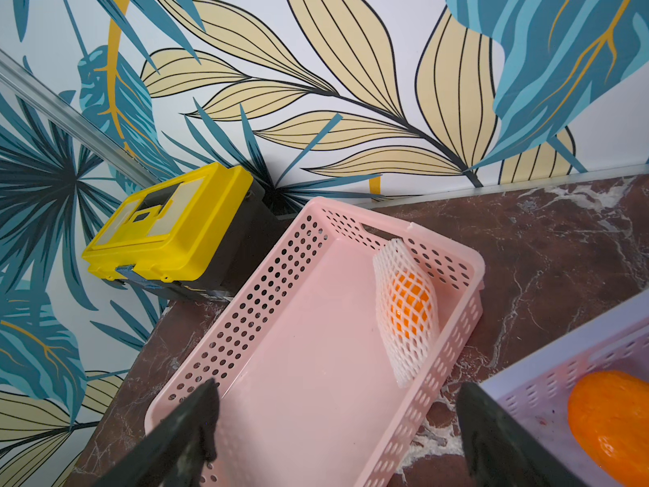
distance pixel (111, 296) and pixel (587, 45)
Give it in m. Around 0.838m.
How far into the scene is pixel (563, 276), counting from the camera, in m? Approximately 0.259m.
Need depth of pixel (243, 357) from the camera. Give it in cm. It's about 40.3cm away.
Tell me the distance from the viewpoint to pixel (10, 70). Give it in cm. Approximately 49.0cm.
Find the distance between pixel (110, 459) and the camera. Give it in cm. Somewhere near 45.9cm.
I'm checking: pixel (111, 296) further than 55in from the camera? nope
